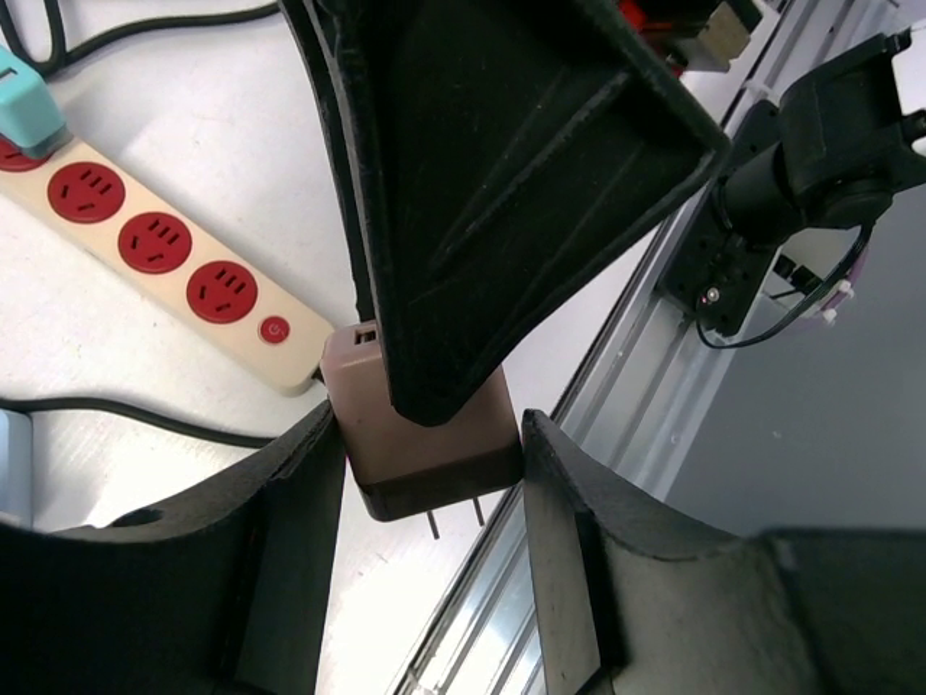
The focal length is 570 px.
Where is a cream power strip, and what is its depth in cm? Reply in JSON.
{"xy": [146, 239], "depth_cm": 30.7}
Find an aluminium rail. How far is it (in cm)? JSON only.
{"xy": [637, 364], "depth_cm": 39.7}
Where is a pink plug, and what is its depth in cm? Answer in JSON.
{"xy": [436, 442], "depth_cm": 13.0}
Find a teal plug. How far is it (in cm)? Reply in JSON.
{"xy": [22, 109], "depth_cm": 27.0}
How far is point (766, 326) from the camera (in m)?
0.427
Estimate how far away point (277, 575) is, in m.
0.087
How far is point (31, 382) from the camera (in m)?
0.310
